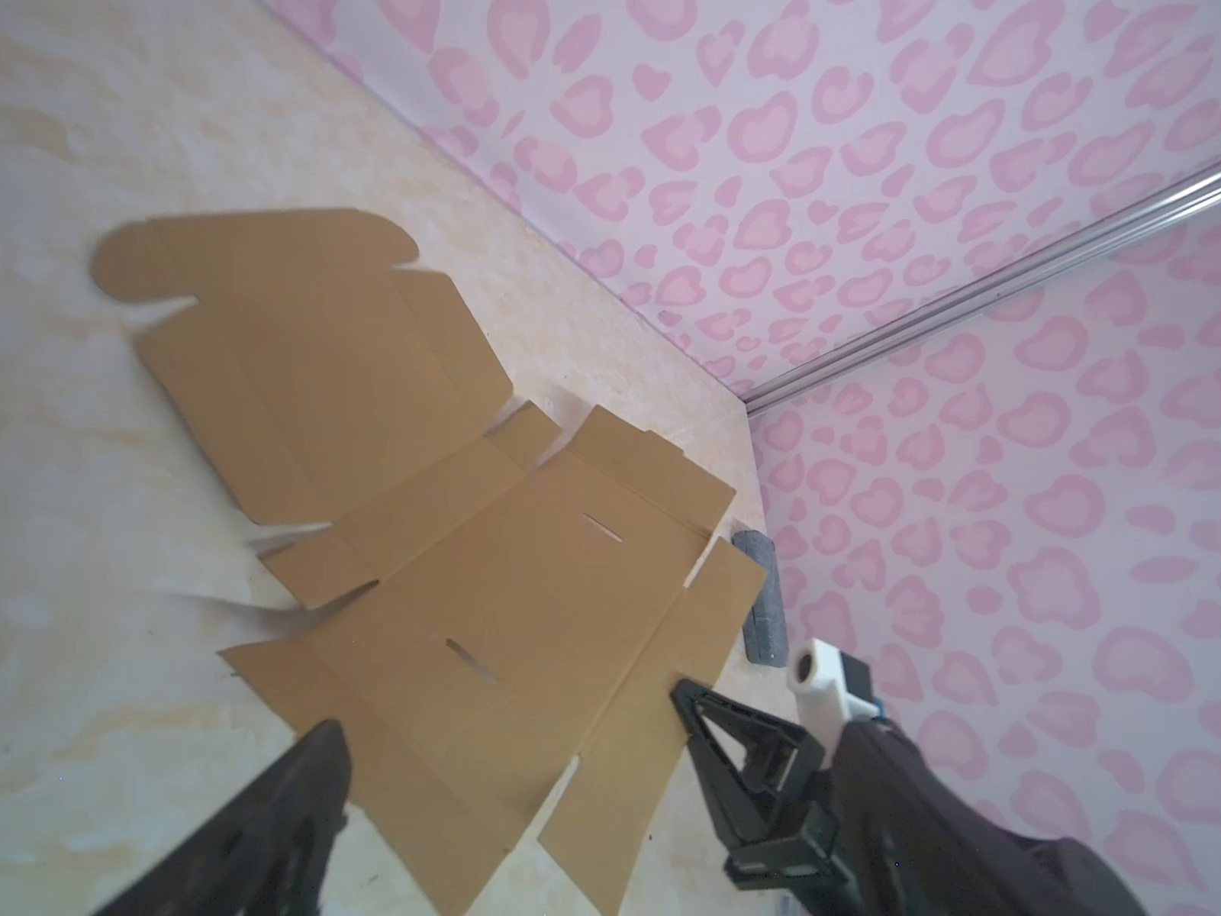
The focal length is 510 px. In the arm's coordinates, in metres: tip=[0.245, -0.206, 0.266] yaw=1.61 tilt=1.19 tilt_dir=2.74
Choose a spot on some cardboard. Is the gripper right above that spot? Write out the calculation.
Cardboard: at (525, 634)
Where the gripper would land: (190, 774)
Error right in the picture: about 0.131 m
Error up in the picture: about 0.068 m
Picture right, in the arm's axes = (cos(yaw), sin(yaw)) = (cos(1.61), sin(1.61)) = (-0.039, 0.999)
Picture up, in the arm's axes = (-sin(yaw), cos(yaw)) = (-0.999, -0.039)
Move = error right * picture right + error up * picture up = 0.131 * (-0.039, 0.999) + 0.068 * (-0.999, -0.039) = (-0.073, 0.128) m
New position = tip + move = (0.245, -0.206) + (-0.073, 0.128) = (0.172, -0.078) m
Length of the move = sqrt((-0.073)^2 + 0.128^2) = 0.147 m
Lined up (within 0.02 m)? 0.147 >= 0.02, so no
